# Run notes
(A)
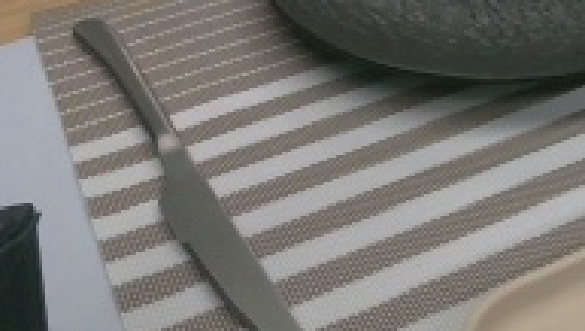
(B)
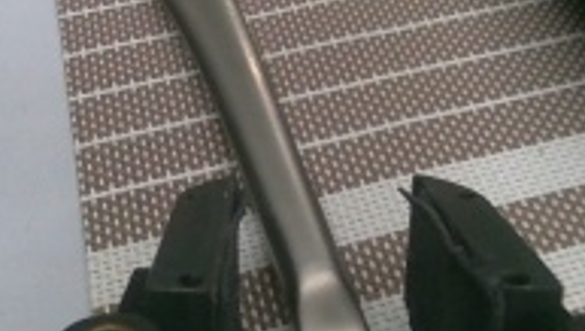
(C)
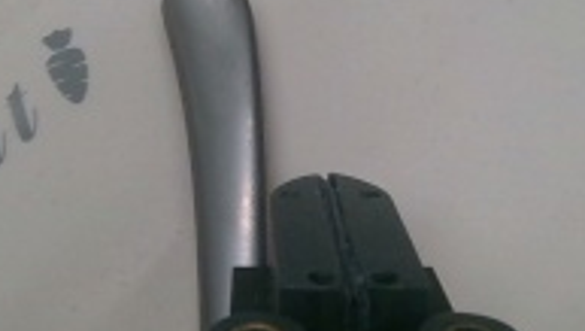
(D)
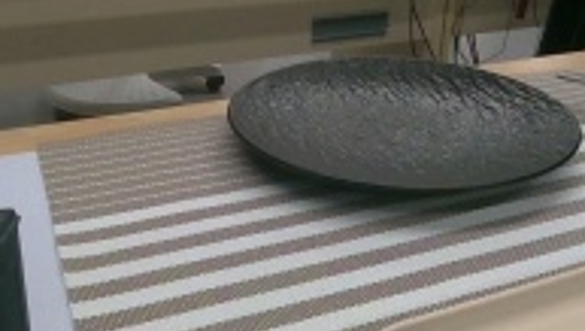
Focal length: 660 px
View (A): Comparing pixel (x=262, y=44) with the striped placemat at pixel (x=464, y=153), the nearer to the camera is the striped placemat at pixel (x=464, y=153).
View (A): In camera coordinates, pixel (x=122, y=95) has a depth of 0.298 metres.
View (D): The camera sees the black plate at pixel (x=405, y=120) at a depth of 0.430 metres.
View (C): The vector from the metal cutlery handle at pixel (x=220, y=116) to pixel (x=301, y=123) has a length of 0.016 metres.
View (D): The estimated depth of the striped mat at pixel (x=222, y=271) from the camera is 0.288 metres.
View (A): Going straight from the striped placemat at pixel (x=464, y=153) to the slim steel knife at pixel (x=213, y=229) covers 0.103 metres.
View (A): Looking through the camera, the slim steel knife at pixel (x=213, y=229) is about 0.234 metres away.
